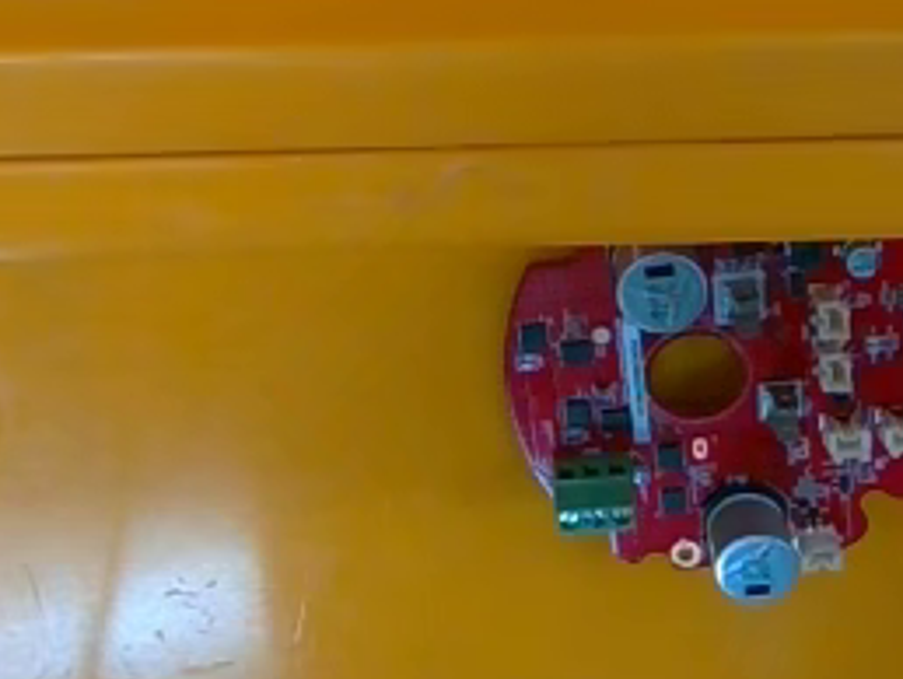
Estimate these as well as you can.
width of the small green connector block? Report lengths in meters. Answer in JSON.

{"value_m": 0.015}

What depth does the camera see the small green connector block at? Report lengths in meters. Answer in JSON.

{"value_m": 0.268}

